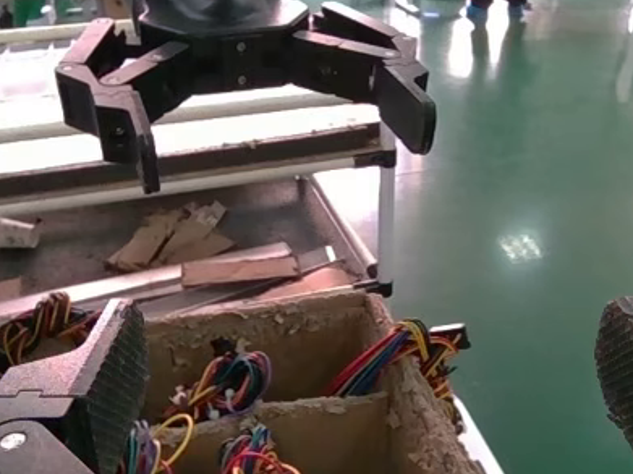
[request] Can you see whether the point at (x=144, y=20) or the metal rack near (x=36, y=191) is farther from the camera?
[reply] the metal rack near (x=36, y=191)
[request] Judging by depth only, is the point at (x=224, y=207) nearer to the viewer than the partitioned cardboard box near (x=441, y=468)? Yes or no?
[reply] no
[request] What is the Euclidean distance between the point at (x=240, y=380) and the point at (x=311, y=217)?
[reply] 1150 millimeters
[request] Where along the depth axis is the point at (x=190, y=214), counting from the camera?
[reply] 1571 millimeters
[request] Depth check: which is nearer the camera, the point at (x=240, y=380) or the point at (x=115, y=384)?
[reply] the point at (x=115, y=384)
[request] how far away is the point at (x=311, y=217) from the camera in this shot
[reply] 1570 millimeters
